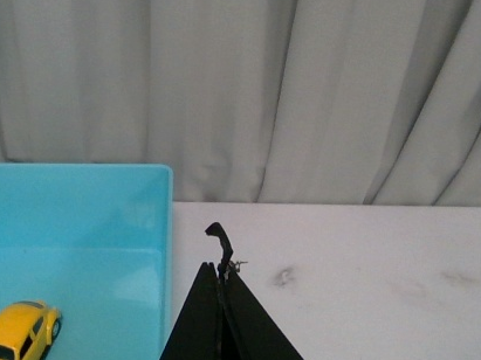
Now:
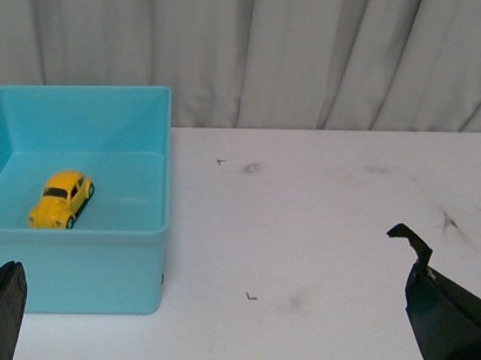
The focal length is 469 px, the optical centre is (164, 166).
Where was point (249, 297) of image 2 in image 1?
hidden
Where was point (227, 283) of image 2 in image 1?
hidden
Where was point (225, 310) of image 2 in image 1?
hidden
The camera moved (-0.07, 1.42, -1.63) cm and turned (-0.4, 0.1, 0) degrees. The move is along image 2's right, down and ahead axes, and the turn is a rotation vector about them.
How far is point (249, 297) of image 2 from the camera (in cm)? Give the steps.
In image 1: hidden, so can't triangulate
Depth ≈ 44.3 cm
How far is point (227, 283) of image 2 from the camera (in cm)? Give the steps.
In image 1: hidden, so can't triangulate
Depth ≈ 45.8 cm
